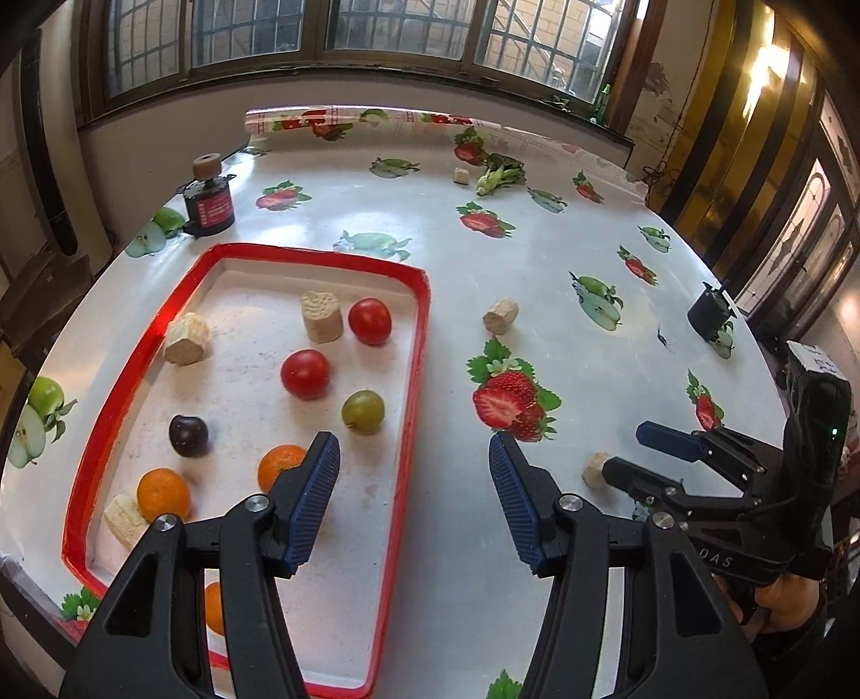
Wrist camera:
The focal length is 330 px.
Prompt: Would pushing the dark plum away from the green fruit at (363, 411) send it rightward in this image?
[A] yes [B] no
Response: B

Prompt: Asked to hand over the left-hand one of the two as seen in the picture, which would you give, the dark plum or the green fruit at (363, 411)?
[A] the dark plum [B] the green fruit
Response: A

